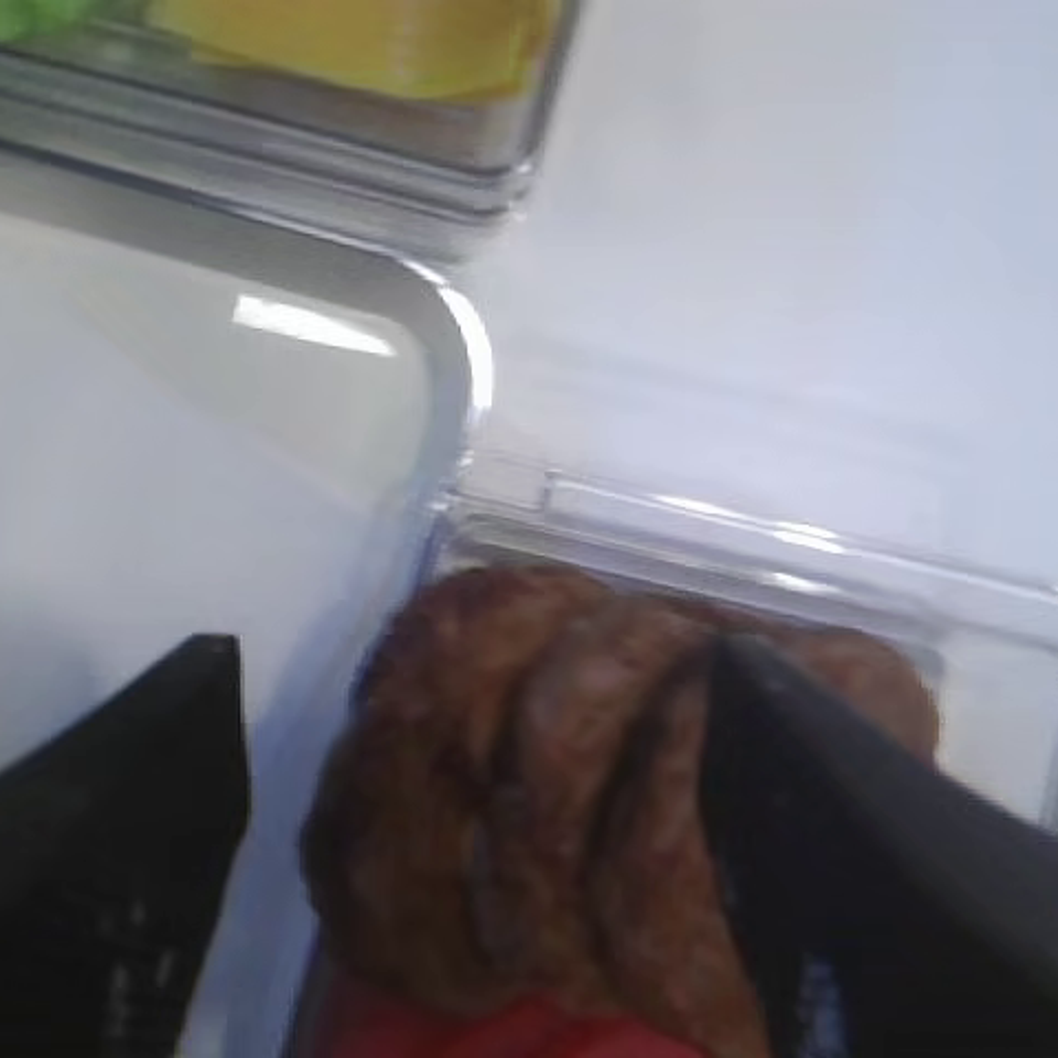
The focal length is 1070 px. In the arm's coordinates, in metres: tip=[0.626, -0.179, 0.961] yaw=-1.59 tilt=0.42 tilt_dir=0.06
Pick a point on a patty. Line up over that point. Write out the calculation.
Patty: pixel (402, 794)
Going straight down, the gripper lands at: (488, 649)
Error right in the image ≈ -0.015 m
Error up in the image ≈ -0.025 m
Image right, in the arm's axes = (cos(yaw), sin(yaw)) = (cos(-1.59), sin(-1.59)) = (-0.019, -1.000)
Image up, in the arm's axes = (-sin(yaw), cos(yaw)) = (1.000, -0.019)
Move = error right * image right + error up * image up = -0.015 * (-0.019, -1.000) + (-0.025) * (1.000, -0.019) = (-0.025, 0.015) m
Target = tip + move = (0.626, -0.179) + (-0.025, 0.015) = (0.601, -0.164) m
Distance to move = sqrt((-0.025)^2 + 0.015^2) = 0.029 m
Lined up before the move (within 0.02 m)? 0.029 >= 0.02, so no
